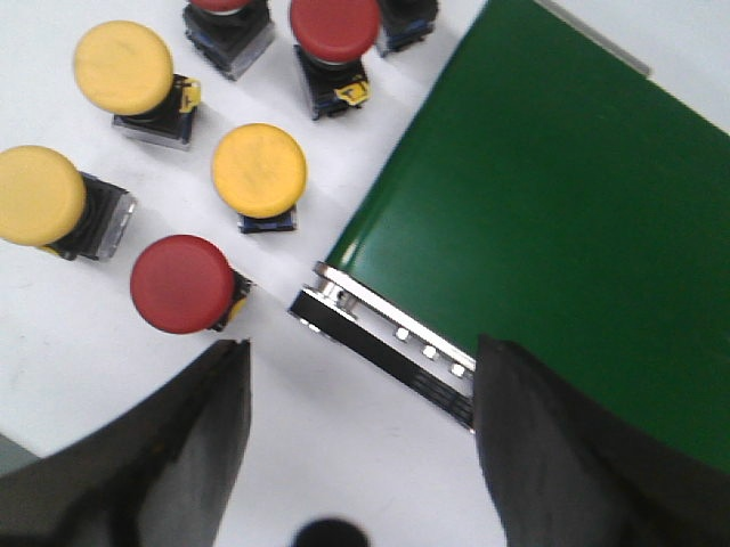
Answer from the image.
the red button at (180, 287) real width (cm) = 3.8
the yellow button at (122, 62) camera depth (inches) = 8.8
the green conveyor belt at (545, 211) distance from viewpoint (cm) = 24.4
